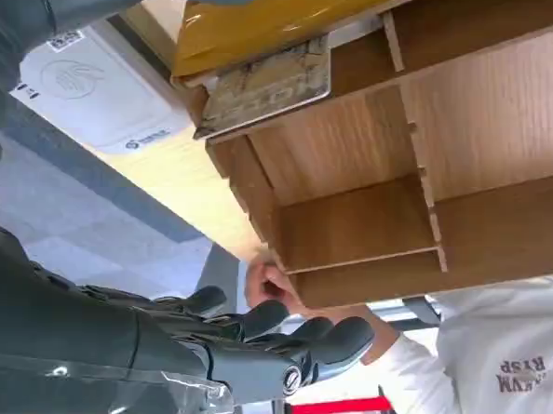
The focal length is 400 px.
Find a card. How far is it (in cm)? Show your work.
Position in the image: (270, 84)
Edge pixels: (202, 112), (329, 64)
Apparent size = √((329 - 202)² + (112 - 64)²) = 136 px
Physical size ≈ 5.5 cm
Distance = focal length × physical size / apparent size = 400 × 5.5 / 136 = 16.2 cm
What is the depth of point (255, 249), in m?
0.55
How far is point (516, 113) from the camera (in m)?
0.23
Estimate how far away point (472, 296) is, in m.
0.92
